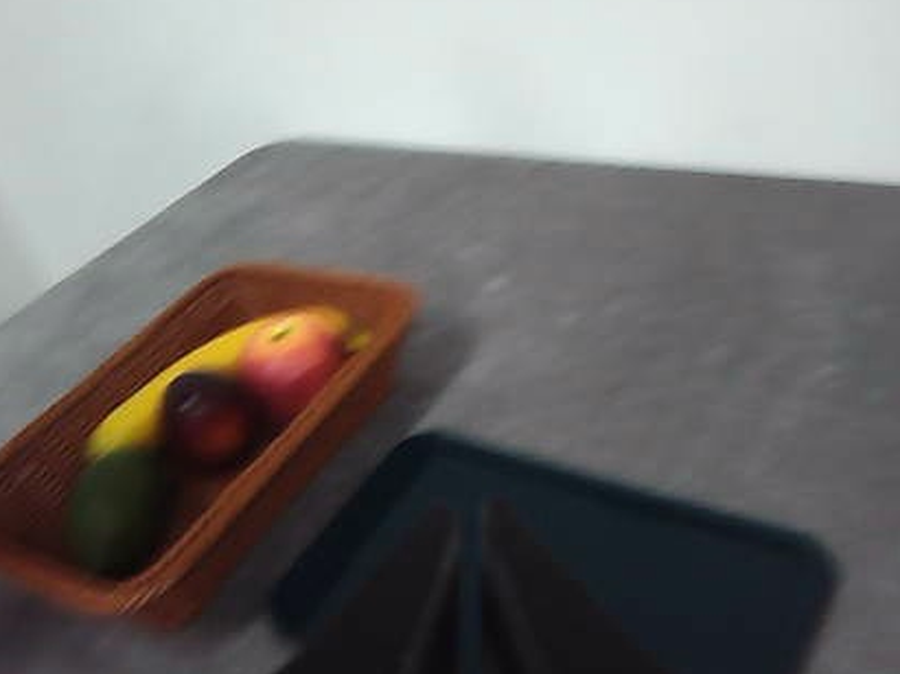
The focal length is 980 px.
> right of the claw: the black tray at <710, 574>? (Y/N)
Y
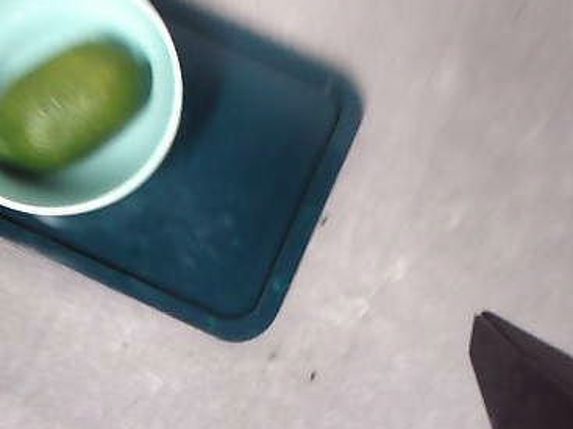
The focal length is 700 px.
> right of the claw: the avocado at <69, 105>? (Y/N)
N
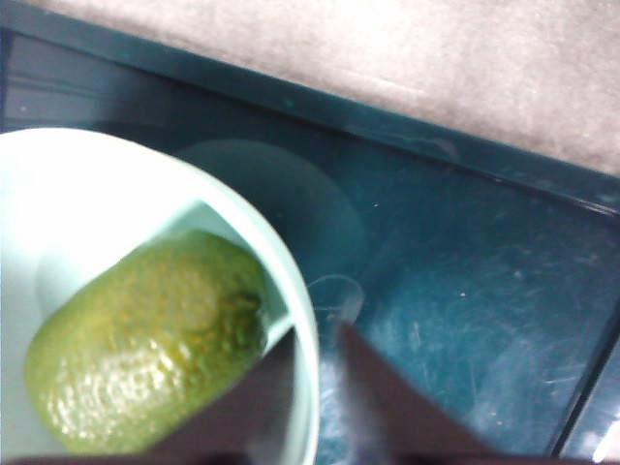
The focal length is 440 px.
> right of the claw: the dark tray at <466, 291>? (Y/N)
Y
